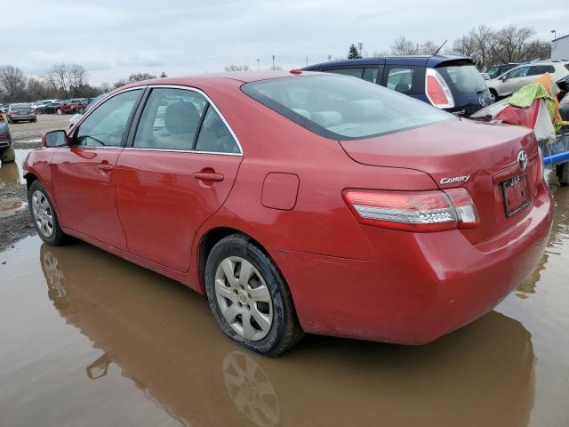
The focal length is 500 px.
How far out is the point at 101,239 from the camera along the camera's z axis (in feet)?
12.9

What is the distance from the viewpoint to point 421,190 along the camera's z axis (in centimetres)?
209

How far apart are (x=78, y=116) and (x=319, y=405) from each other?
1225 cm

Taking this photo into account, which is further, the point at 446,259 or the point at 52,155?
the point at 52,155

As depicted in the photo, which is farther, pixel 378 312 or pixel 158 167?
pixel 158 167

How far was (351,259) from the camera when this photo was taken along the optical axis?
7.20ft

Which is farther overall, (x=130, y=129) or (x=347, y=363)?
(x=130, y=129)

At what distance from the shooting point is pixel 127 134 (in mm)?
3578

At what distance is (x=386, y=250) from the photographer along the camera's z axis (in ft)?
6.89

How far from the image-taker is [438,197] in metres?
2.09

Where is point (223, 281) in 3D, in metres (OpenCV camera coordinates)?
(-0.35, 0.39, 2.89)

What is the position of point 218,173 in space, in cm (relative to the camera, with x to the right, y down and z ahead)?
(-37, -22, 278)

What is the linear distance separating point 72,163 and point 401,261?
3072 mm

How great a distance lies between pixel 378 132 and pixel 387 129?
0.09 meters

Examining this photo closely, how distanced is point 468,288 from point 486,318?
1209 millimetres

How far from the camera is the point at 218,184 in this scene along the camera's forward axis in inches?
109

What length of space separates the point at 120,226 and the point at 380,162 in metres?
2.17

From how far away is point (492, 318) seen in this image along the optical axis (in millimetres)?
3137

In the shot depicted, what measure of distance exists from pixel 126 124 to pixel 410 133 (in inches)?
83.0

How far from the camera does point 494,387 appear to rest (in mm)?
2461

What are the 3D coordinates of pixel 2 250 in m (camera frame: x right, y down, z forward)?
(-2.81, 0.37, 4.96)

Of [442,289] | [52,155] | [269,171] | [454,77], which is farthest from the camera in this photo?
[454,77]

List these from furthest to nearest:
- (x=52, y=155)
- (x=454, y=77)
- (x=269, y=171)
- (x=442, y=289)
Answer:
(x=454, y=77) → (x=52, y=155) → (x=269, y=171) → (x=442, y=289)
